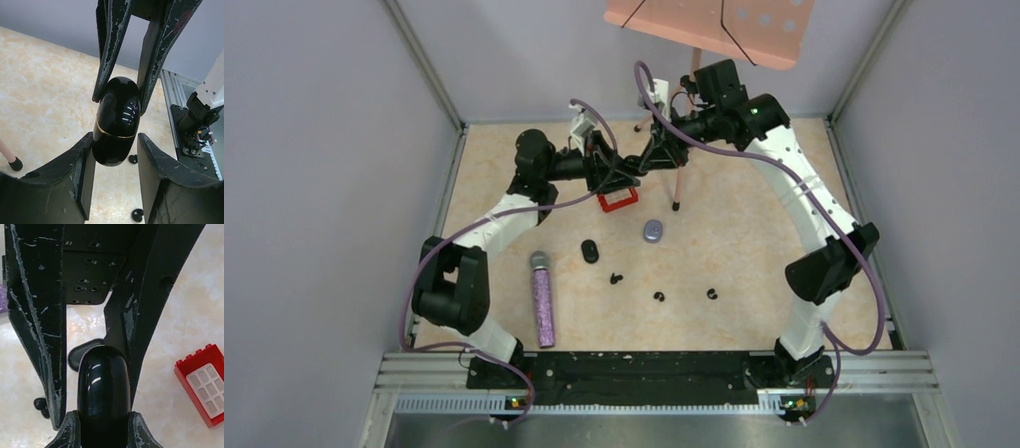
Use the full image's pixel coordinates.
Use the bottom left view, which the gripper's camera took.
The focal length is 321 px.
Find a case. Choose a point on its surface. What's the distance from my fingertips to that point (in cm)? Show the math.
Where the fingertips would meet: at (109, 419), depth ≈ 14.9 cm
Case: at (102, 395), depth ≈ 13.3 cm
Ahead = object depth − fingertip depth = 13.3 − 14.9 = -1.6 cm
Right of the fingertips ≈ -0.2 cm
Down from the fingertips ≈ -1.2 cm
Total distance = √(ahead² + right² + down²) = √((-1.6)² + (-0.2)² + (-1.2)²) = 2.0 cm
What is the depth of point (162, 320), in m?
0.493
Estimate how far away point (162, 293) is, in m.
0.152
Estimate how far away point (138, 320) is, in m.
0.155
